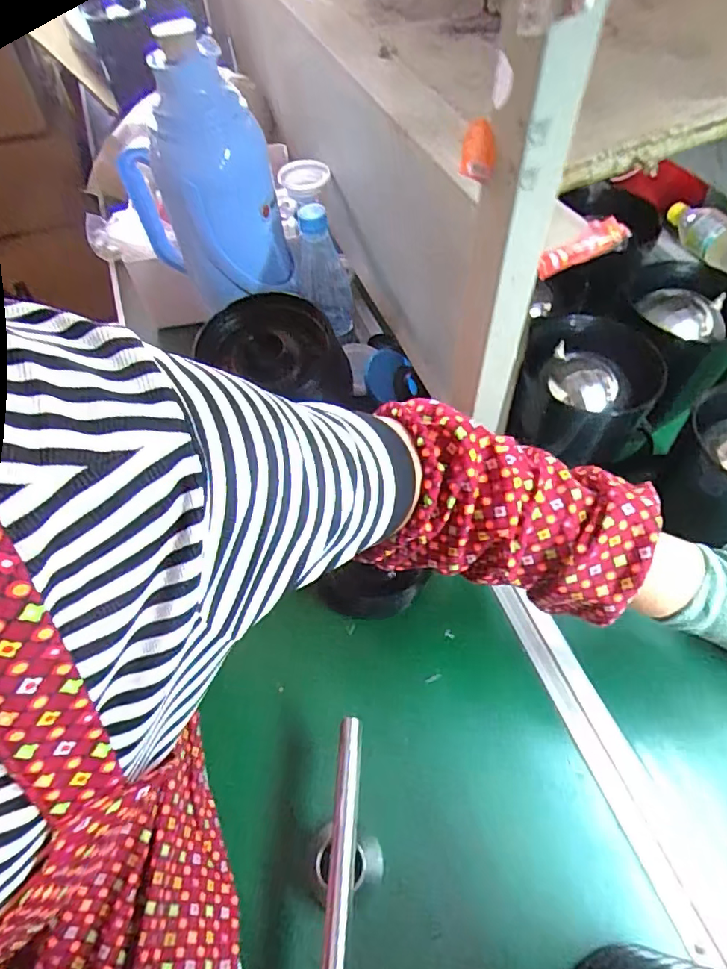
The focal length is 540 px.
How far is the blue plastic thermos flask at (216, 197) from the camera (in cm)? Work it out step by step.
Opposite edges: (156, 50), (229, 305)
Real span: about 29.7 cm
Span in the image = sqrt((229 - 156)^2 + (305 - 50)^2) = 265 px
Depth = focal length * real span / span in the image = 540 * 29.7 / 265 = 60.5 cm
